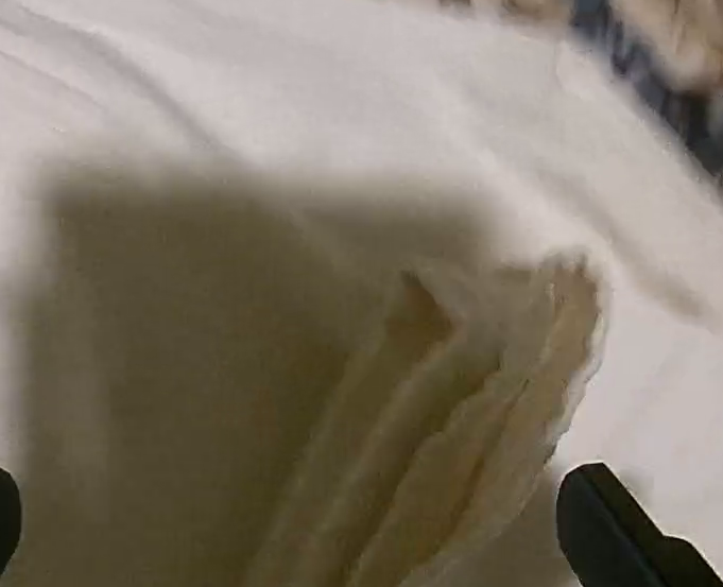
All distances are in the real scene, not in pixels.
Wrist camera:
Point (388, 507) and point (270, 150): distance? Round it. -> 9 centimetres.
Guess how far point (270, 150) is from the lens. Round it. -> 16 centimetres.
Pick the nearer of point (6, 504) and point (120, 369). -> Point (6, 504).
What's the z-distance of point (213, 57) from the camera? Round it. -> 16 centimetres.
